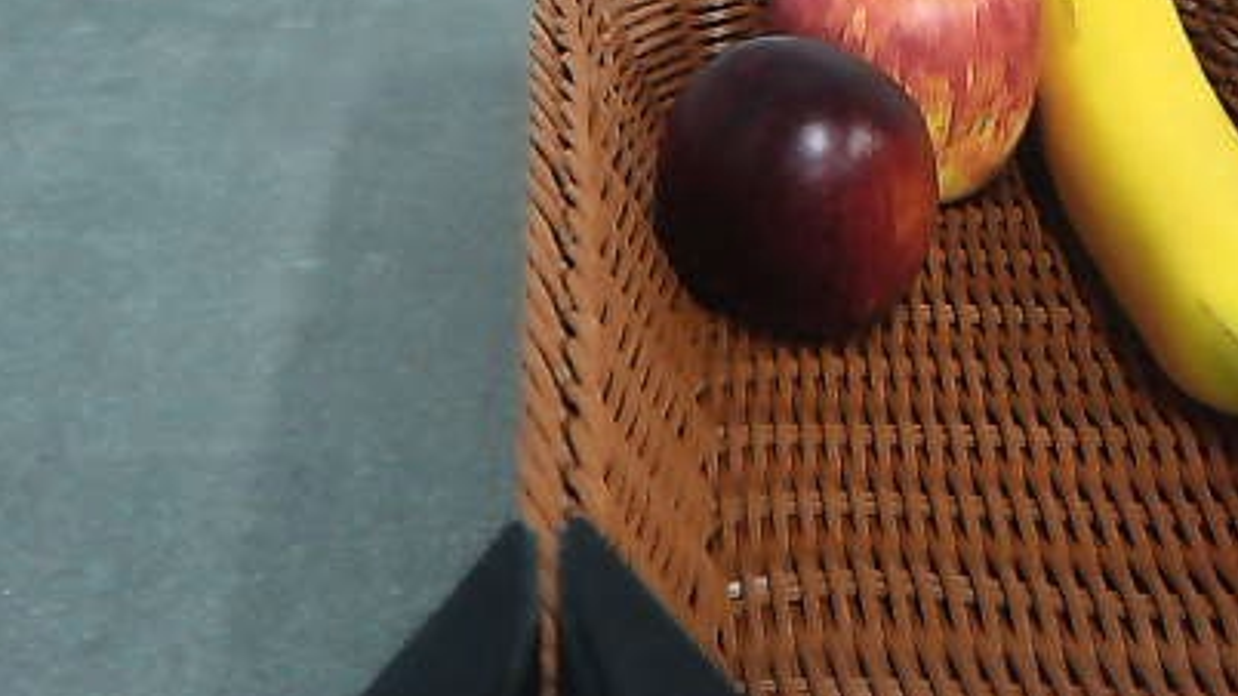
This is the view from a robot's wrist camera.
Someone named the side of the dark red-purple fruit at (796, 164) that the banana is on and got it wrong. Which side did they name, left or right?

left

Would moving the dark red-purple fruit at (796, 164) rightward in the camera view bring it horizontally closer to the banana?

yes

